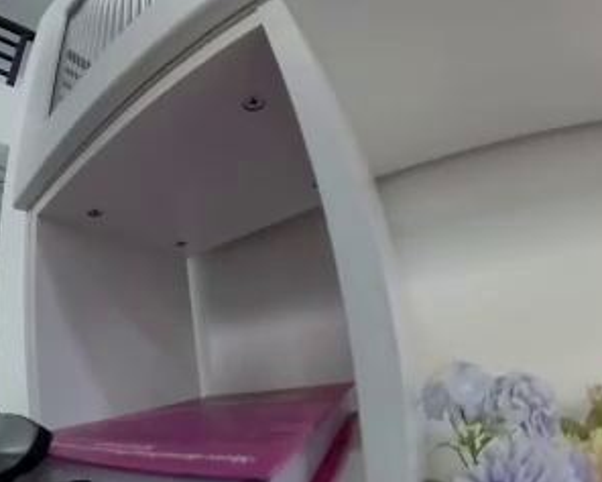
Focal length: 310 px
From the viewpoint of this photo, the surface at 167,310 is 13.9 in away.
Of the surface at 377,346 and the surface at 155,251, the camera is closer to the surface at 377,346.
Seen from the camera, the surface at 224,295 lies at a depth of 15.7 in.
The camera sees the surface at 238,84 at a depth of 7.4 in.
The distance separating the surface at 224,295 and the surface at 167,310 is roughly 3.2 in.
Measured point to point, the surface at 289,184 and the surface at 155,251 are 7.5 in apart.
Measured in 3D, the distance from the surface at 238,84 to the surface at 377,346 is 6.7 in.
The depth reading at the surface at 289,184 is 12.2 in.
